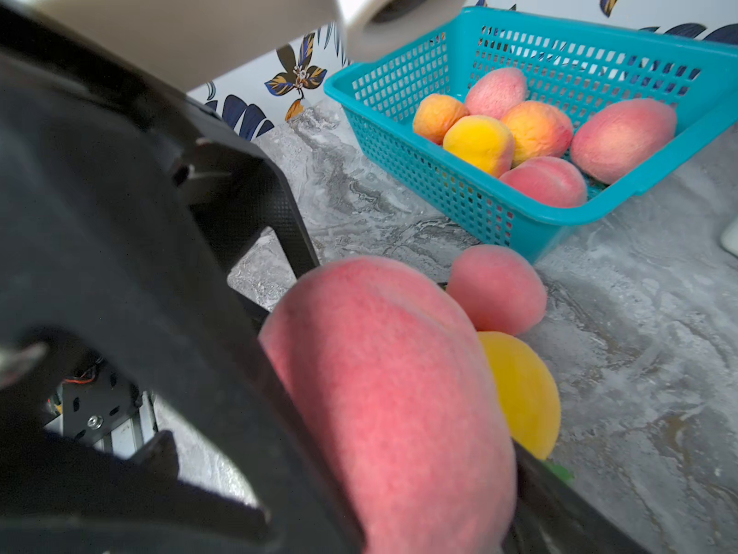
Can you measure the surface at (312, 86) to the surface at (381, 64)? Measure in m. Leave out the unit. 0.265
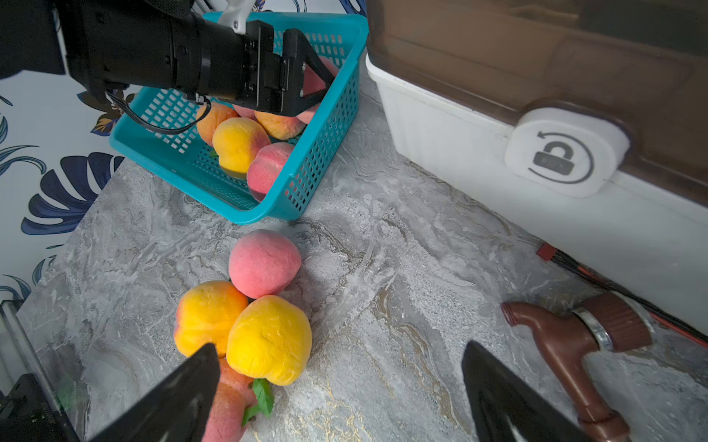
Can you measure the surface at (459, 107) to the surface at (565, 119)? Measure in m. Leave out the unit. 0.062
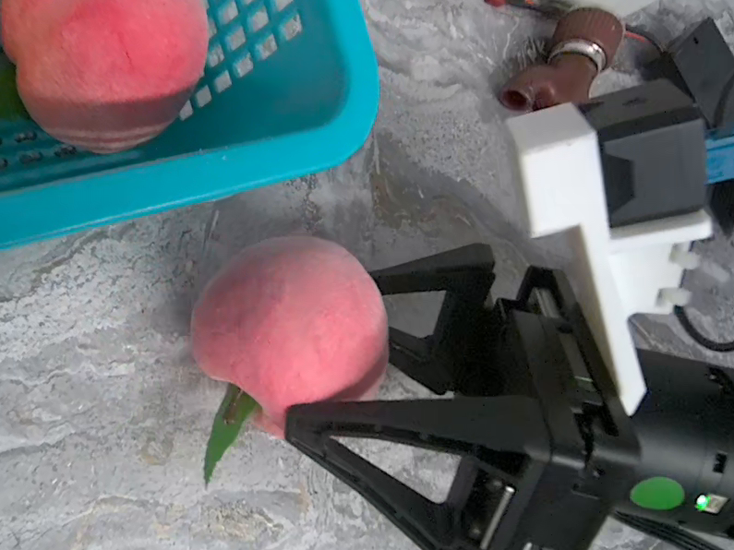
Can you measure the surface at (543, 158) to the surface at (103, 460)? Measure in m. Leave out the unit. 0.192
